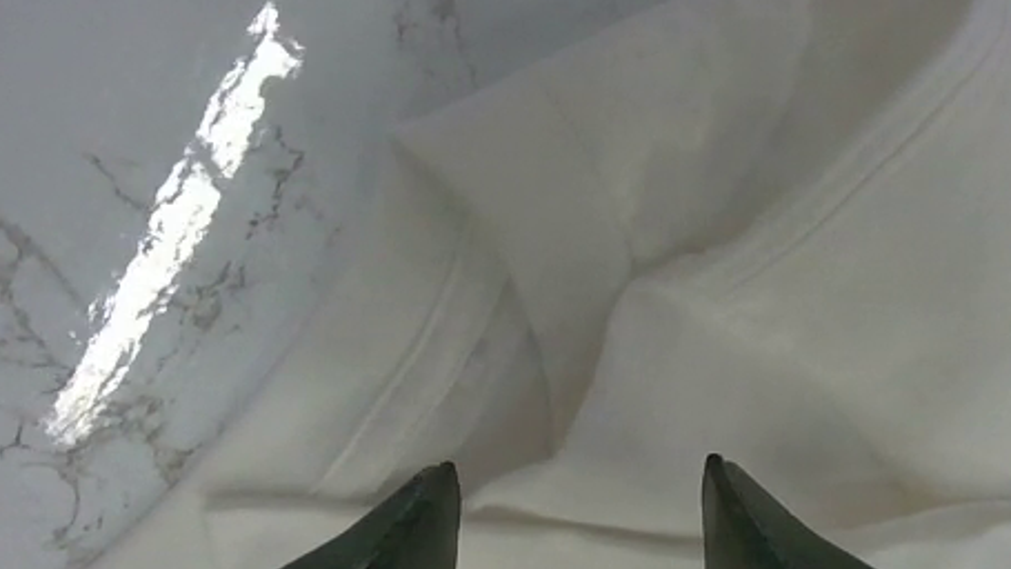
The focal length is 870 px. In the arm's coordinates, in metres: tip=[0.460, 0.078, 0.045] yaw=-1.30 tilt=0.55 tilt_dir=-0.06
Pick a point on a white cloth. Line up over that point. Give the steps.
White cloth: at (758, 227)
Spot straight below the gripper: (555, 436)
Offset right in the picture ≈ 0.034 m
Offset up in the picture ≈ 0.041 m
Picture right, in the arm's axes = (cos(yaw), sin(yaw)) = (cos(-1.30), sin(-1.30)) = (0.267, -0.964)
Picture up, in the arm's axes = (-sin(yaw), cos(yaw)) = (0.964, 0.267)
Move = offset right * picture right + offset up * picture up = 0.034 * (0.267, -0.964) + 0.041 * (0.964, 0.267) = (0.049, -0.022) m
Target = tip + move = (0.460, 0.078) + (0.049, -0.022) = (0.509, 0.056) m
Distance to move = sqrt(0.049^2 + (-0.022)^2) = 0.054 m
Lined up before moving (within 0.02 m)? 0.054 >= 0.02, so no
